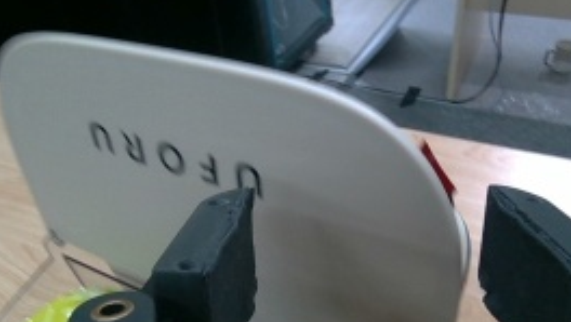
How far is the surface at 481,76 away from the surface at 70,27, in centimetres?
approx. 137.8 centimetres
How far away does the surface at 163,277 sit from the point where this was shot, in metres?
approx. 0.069 metres
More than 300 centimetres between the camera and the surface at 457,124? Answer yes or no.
no
